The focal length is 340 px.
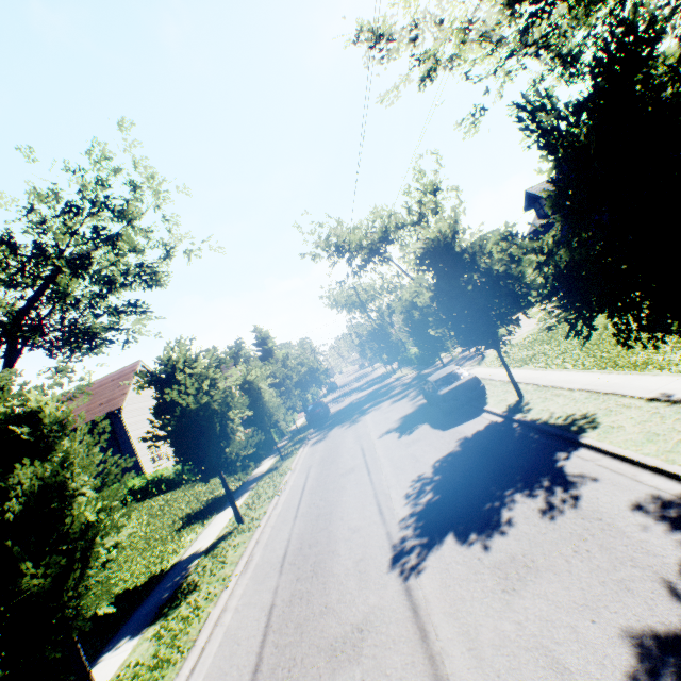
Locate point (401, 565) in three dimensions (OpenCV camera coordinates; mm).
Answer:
(1129, 4154, 6285)

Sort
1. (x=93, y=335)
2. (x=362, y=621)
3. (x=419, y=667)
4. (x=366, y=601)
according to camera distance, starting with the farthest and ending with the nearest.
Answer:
1. (x=93, y=335)
2. (x=366, y=601)
3. (x=362, y=621)
4. (x=419, y=667)

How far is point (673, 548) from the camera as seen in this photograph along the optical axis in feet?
14.0

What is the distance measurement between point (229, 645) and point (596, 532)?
6615 millimetres

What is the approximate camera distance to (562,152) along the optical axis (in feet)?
18.6

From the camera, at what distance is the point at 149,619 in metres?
8.45

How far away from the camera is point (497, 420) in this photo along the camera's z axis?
11258 mm

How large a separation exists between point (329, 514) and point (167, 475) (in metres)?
20.0

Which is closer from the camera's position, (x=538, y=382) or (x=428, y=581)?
(x=428, y=581)

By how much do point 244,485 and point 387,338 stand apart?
76.8ft

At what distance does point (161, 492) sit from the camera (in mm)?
24734

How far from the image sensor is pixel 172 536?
14.5m

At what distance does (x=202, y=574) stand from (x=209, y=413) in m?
4.64

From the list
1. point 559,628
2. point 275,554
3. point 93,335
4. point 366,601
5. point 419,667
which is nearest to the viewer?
point 559,628

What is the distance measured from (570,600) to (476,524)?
2310mm

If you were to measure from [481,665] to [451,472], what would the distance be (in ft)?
17.3

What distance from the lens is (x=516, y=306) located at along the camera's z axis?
1109 centimetres

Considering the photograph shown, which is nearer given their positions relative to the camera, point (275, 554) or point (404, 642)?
point (404, 642)

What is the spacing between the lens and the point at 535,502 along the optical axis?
6.31 metres

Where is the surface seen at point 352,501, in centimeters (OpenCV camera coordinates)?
(36, 479, 1012)

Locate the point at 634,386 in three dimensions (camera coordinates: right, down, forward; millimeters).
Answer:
(7669, 1206, 8875)

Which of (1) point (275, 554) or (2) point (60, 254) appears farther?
(2) point (60, 254)

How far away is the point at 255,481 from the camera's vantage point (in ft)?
59.8
